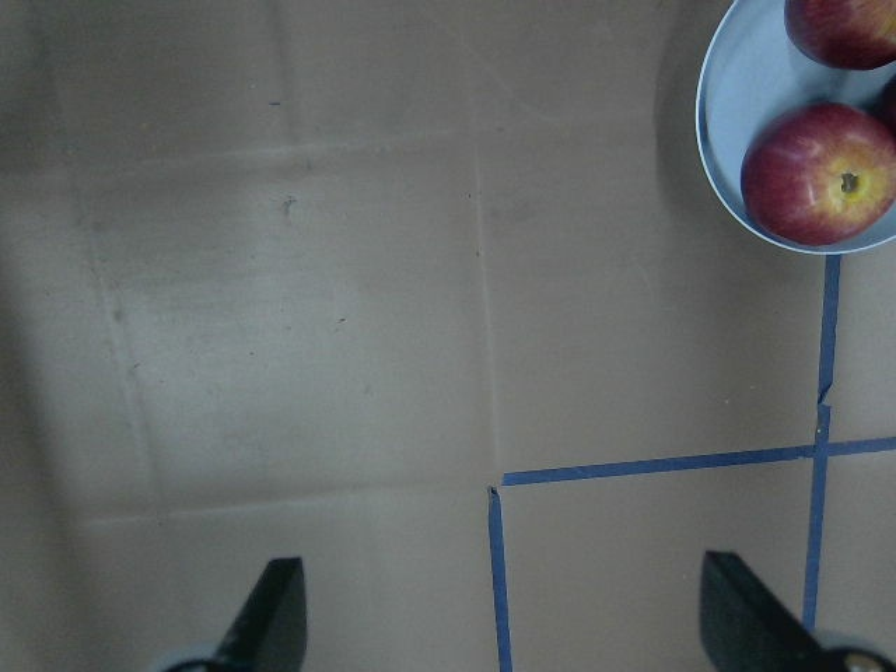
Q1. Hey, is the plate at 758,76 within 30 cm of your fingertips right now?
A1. No.

